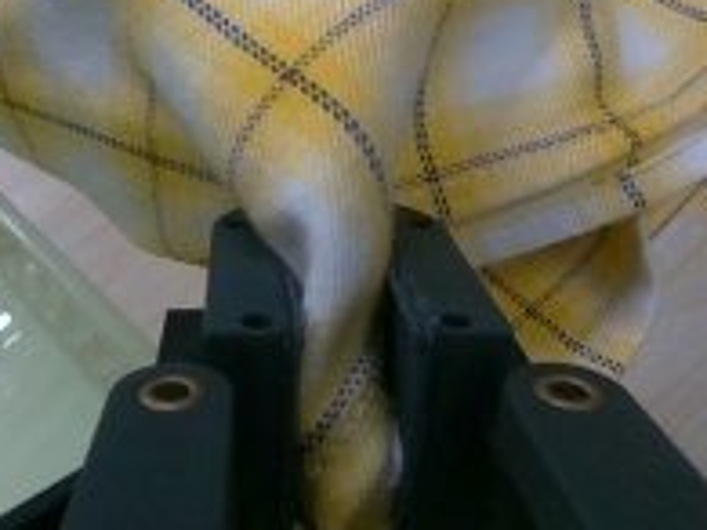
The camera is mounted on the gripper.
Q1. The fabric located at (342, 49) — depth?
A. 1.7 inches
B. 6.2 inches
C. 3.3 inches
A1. C.

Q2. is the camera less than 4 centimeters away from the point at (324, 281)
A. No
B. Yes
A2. A.

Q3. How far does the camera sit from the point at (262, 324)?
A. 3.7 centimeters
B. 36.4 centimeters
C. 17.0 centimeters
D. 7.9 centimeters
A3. D.

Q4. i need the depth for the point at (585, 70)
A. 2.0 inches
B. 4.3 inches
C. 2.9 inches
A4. B.

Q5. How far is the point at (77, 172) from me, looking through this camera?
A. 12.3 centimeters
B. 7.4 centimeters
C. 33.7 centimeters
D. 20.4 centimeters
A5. A.

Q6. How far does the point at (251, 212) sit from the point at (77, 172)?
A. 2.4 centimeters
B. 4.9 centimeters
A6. B.

